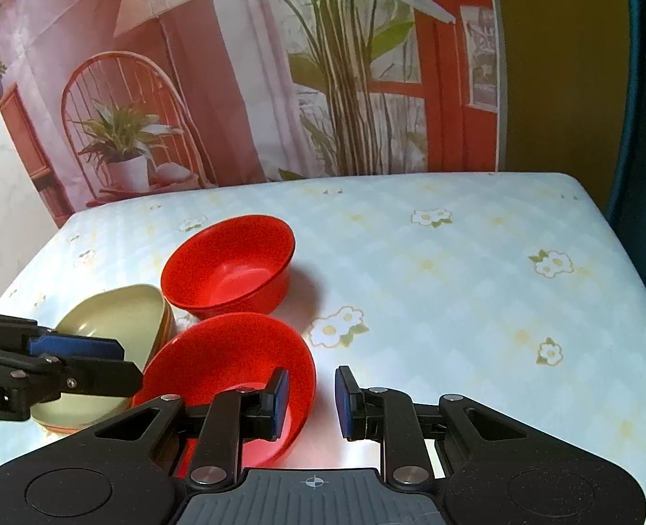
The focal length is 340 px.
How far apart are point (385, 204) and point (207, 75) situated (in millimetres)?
374

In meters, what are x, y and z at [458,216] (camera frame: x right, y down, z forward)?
(0.148, -0.053, 0.355)

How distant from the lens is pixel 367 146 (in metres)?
0.512

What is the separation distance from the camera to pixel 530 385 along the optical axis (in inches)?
7.54

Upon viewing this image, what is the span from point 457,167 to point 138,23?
0.592 metres

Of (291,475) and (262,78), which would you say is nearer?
(291,475)

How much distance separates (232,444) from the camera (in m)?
0.065

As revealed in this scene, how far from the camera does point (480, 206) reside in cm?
36.4

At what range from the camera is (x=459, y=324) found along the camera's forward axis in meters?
0.245

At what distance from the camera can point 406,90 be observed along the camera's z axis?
0.430m

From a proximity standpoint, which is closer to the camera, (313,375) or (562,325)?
(313,375)

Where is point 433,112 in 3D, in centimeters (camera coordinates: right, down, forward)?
(15.6, -21.5, 43.8)

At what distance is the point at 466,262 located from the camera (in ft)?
0.969

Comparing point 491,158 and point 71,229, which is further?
point 71,229

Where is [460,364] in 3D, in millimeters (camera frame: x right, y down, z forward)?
(96, 69, 218)

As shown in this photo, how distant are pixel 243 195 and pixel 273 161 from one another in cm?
12.4

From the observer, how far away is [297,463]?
0.602ft

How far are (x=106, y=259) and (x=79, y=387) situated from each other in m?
0.376

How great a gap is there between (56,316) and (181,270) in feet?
0.800

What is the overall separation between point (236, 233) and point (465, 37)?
15.15 inches

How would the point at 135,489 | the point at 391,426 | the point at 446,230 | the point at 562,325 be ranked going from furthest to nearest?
the point at 446,230
the point at 562,325
the point at 391,426
the point at 135,489

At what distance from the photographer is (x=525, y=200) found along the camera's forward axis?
36.0 cm

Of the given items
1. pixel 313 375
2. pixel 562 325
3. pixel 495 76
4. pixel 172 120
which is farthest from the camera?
pixel 172 120
